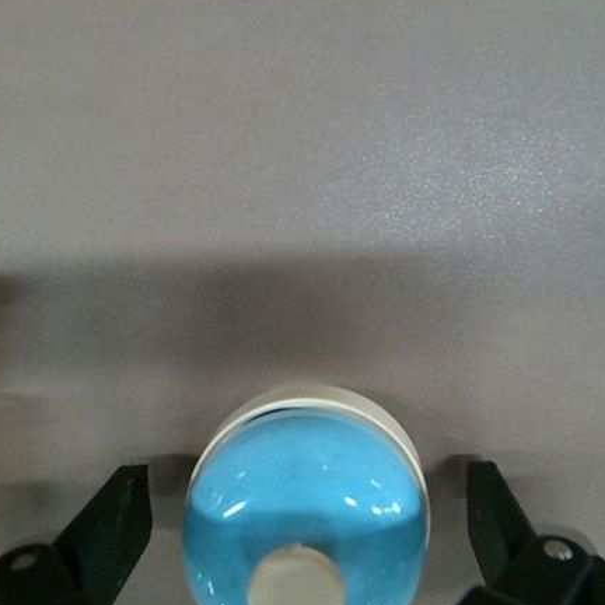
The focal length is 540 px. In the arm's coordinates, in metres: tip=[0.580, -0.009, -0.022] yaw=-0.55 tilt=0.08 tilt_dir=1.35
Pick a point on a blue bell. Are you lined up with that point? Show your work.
Blue bell: pixel (306, 509)
Spot straight below the gripper: (307, 474)
Offset right in the image ≈ 0.003 m
Offset up in the image ≈ 0.012 m (as if seen from straight overhead; perspective puts the point's pixel below the landing spot)
Image right, in the arm's axes = (cos(yaw), sin(yaw)) = (cos(-0.55), sin(-0.55)) = (0.853, -0.523)
Image up, in the arm's axes = (-sin(yaw), cos(yaw)) = (0.523, 0.853)
Move = offset right * image right + offset up * image up = 0.003 * (0.853, -0.523) + 0.012 * (0.523, 0.853) = (0.009, 0.009) m
New position = tip + move = (0.580, -0.009) + (0.009, 0.009) = (0.589, 0.000) m
Length of the move = sqrt(0.009^2 + 0.009^2) = 0.013 m
Lined up (within 0.02 m)? 0.013 < 0.02, so yes
